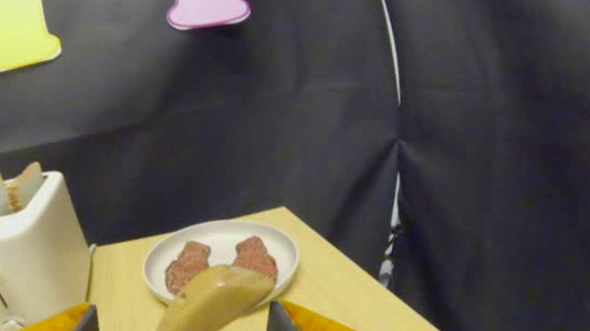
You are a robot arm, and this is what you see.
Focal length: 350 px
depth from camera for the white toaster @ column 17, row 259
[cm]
23 cm
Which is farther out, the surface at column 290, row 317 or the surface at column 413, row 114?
the surface at column 413, row 114
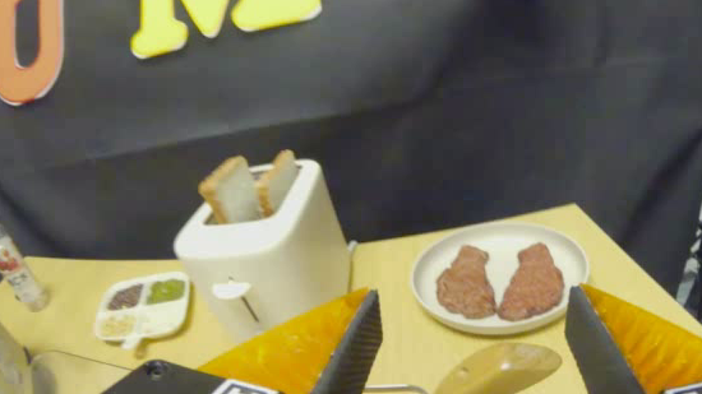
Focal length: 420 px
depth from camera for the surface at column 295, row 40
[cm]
64 cm
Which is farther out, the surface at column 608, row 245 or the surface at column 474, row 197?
the surface at column 474, row 197
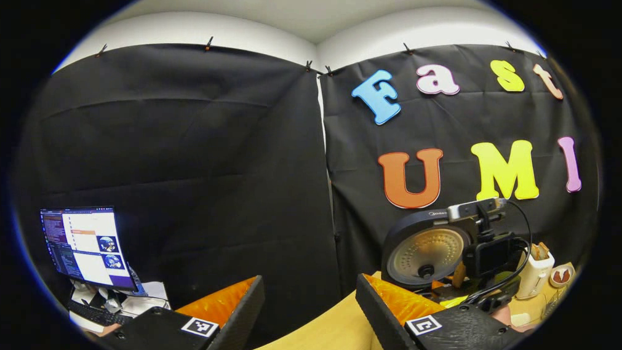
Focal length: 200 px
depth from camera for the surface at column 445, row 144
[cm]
72 cm
